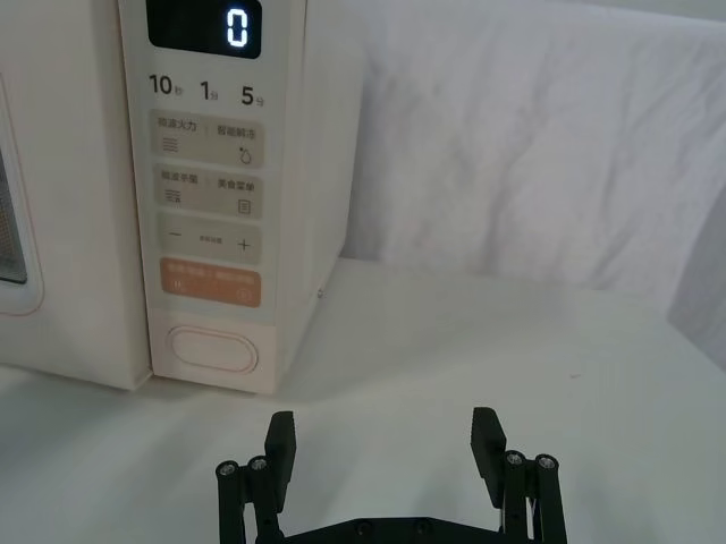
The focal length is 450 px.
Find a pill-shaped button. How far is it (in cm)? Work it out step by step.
Position in the image: (213, 350)
Edges: (171, 341), (256, 359)
Size in pixels = √((256 − 171)² + (359 − 341)²) = 87 px
Actual size ≈ 5.3 cm
Distance from the camera = focal length × actual size ÷ size in pixels = 450 × 5.3 ÷ 87 = 27.4 cm
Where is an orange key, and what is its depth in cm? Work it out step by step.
Position in the image: (212, 285)
Edges: (161, 274), (260, 290)
Size in pixels = √((260 − 161)² + (290 − 274)²) = 100 px
Actual size ≈ 5.7 cm
Distance from the camera = focal length × actual size ÷ size in pixels = 450 × 5.7 ÷ 100 = 25.6 cm
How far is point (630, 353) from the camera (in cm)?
40.8
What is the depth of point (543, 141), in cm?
54.1
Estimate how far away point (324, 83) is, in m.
0.260
